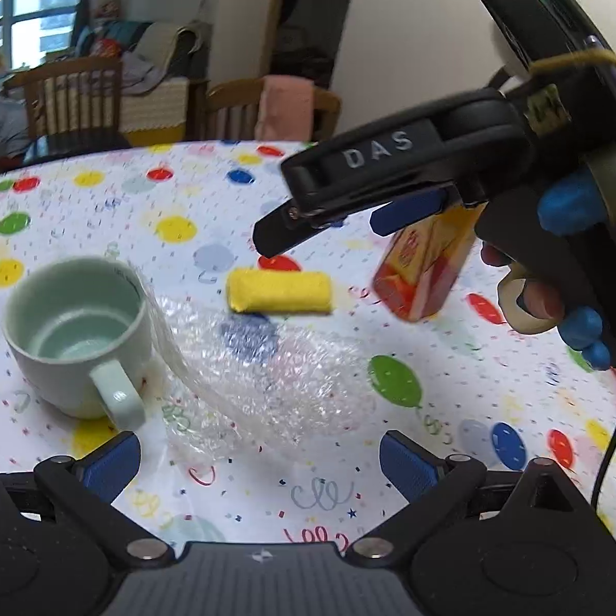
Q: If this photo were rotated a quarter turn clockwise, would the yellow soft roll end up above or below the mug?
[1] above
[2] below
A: [2] below
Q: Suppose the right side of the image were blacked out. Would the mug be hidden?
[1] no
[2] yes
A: [1] no
